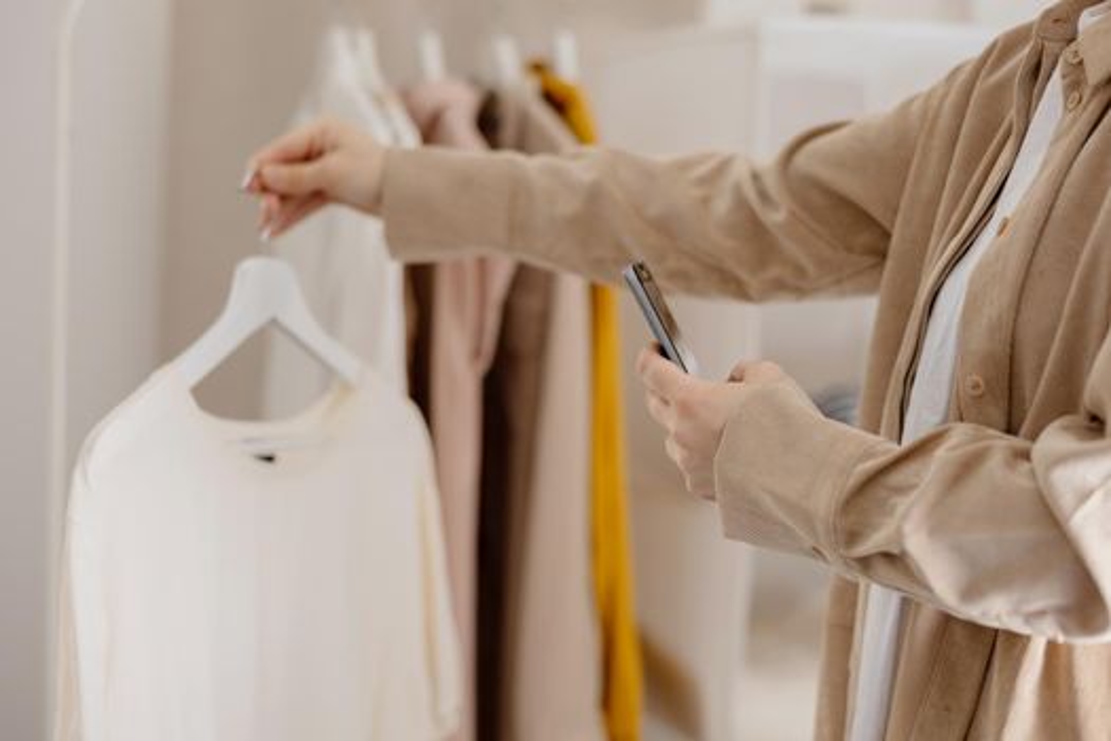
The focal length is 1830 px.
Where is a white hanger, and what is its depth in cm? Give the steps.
Pixel: (255, 314)
Opposite edges: (178, 356), (345, 348)
Span in the image = √((345 - 178)² + (356 - 348)²) = 167 px
Real span ≈ 15.9 cm
Distance from the camera = focal length · real span / span in the image = 1830 · 15.9 / 167 = 174.2 cm
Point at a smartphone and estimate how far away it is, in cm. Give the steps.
Pixel: (659, 316)
Opposite edges: (631, 265), (690, 373)
Span in the image = √((690 - 631)² + (373 - 265)²) = 123 px
Real span ≈ 10.1 cm
Distance from the camera = focal length · real span / span in the image = 1830 · 10.1 / 123 = 150.3 cm
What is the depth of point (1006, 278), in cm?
142.9
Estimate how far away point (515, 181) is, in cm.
183.4
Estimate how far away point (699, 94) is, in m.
2.332
